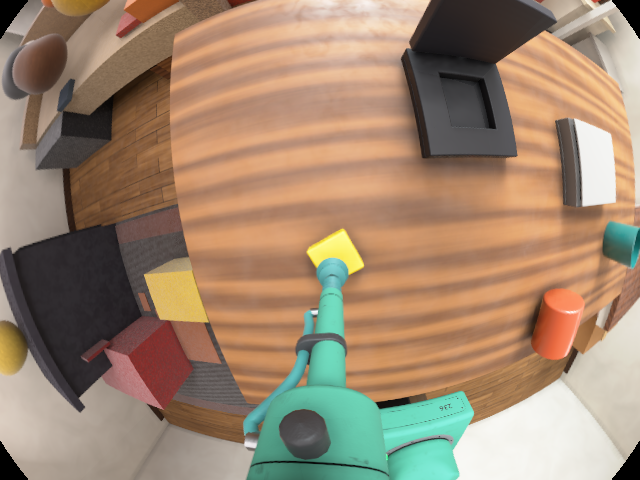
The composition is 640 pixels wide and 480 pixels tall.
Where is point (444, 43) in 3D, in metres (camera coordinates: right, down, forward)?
(0.138, -0.217, 0.157)

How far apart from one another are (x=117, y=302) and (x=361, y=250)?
5.437 feet

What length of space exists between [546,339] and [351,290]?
37.3 cm

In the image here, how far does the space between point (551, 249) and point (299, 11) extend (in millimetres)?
552

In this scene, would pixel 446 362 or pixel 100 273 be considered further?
pixel 100 273

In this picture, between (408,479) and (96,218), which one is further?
(96,218)

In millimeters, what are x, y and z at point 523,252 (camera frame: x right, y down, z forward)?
(320, 20, 257)

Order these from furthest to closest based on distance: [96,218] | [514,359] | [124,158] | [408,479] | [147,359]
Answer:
[96,218] > [124,158] > [147,359] > [514,359] > [408,479]

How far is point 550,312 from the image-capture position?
22.5 centimetres

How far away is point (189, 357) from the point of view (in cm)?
128.6

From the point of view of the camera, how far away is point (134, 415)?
1.312m

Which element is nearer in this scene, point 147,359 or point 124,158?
point 147,359

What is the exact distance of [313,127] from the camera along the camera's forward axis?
245 millimetres

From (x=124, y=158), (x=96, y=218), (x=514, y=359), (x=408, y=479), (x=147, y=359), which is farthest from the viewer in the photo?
(x=96, y=218)

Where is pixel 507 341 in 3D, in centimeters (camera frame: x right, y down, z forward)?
(35.1, 19.0, 29.4)

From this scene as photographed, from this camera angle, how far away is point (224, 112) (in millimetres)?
245

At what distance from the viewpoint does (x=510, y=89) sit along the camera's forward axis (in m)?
0.203

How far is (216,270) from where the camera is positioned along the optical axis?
0.294 metres

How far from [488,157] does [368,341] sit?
307 mm

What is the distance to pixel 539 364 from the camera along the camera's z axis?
1.203 meters

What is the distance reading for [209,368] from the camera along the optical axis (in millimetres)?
1299

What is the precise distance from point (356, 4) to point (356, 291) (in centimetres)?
41.0

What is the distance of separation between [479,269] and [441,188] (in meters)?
0.133
